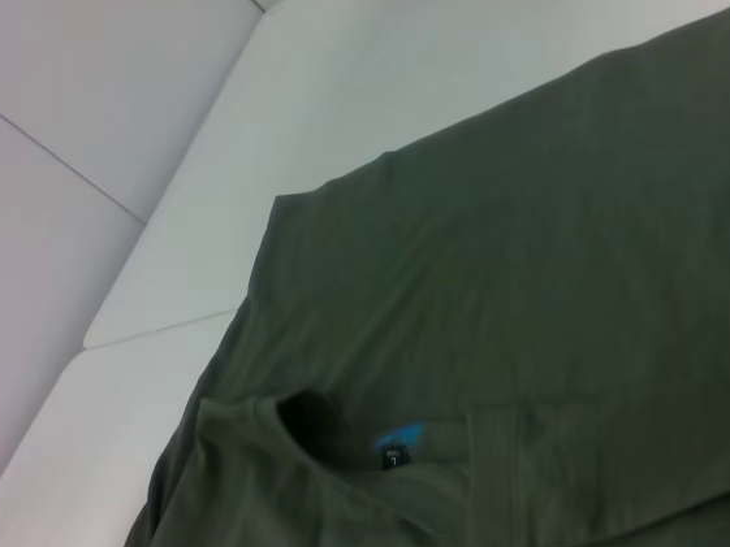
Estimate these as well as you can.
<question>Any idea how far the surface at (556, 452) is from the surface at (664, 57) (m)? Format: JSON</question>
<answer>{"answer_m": 0.246}</answer>
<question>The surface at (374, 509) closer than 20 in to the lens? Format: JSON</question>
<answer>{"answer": true}</answer>
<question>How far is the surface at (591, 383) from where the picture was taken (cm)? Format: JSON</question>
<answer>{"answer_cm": 35.3}</answer>
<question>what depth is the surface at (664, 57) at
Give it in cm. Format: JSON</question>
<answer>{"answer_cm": 45.5}</answer>
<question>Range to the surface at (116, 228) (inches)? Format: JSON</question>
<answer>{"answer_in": 38.0}</answer>
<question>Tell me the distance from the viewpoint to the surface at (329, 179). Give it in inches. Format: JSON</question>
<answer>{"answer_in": 26.6}</answer>
